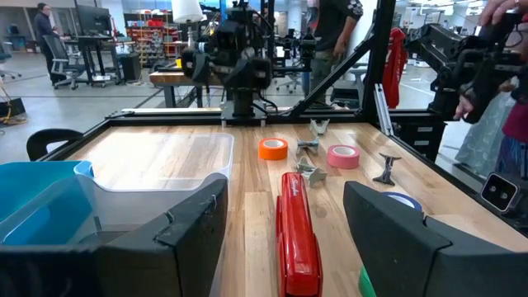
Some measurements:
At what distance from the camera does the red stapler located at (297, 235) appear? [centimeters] 26.2 cm
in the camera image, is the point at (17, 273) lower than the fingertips yes
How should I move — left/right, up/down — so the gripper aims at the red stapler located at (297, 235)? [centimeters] right: 2.1 cm, then down: 11.2 cm
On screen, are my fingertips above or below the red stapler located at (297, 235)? above
